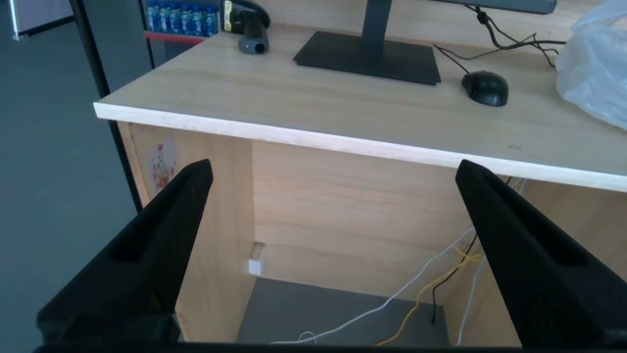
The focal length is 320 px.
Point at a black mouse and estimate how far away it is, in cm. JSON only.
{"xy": [484, 83], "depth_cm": 45.8}
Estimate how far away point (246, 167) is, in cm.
90.7
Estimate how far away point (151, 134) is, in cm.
43.0
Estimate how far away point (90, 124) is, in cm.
199.0
